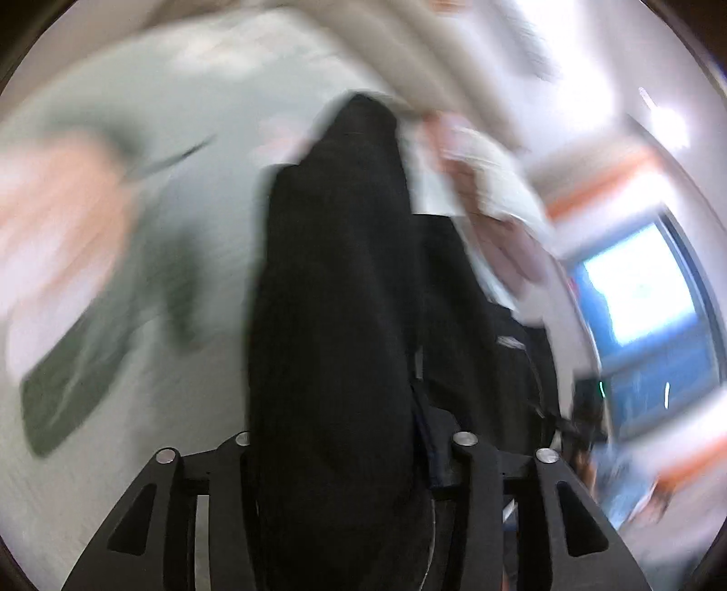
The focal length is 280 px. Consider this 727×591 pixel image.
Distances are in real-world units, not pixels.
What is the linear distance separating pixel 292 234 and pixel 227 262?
0.394 ft

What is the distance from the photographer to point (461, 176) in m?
1.147

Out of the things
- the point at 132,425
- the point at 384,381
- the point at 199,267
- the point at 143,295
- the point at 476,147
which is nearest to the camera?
the point at 384,381

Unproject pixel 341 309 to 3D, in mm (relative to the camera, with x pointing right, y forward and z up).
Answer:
(-5, 93, 0)

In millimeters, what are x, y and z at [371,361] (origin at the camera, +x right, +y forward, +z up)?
(4, 88, -16)

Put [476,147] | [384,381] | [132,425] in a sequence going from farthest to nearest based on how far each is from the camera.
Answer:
[476,147] > [132,425] > [384,381]

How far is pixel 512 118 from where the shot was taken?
55.53 inches

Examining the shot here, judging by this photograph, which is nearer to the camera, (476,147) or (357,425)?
(357,425)

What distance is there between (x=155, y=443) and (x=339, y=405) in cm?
12.7

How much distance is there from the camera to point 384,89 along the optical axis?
3.908 feet

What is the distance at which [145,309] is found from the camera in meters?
0.138

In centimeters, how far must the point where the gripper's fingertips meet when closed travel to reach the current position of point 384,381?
4.7

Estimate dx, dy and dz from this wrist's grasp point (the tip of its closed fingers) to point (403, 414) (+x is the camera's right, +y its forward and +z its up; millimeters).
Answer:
(15, -46, 1)

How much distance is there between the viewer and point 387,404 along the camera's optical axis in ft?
0.273

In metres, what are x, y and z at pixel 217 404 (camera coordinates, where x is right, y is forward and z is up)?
(-0.090, 0.157, -0.061)

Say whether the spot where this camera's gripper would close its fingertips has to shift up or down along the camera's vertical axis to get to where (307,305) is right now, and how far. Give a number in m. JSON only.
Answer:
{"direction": "up", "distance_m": 0.036}

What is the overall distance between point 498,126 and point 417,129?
665 mm

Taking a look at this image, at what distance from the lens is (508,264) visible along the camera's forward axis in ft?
3.490

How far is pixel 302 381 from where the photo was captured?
8.2 centimetres

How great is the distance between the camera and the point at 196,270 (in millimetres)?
177

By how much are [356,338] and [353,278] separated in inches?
0.88

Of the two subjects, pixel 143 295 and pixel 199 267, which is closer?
pixel 143 295

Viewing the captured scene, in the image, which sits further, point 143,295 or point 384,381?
point 143,295

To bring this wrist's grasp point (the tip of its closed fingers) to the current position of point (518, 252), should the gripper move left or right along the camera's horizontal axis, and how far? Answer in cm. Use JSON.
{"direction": "right", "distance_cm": 66.2}

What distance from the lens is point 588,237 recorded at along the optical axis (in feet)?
5.277

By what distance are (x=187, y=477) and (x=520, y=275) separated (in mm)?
1372

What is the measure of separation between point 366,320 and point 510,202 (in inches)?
44.65
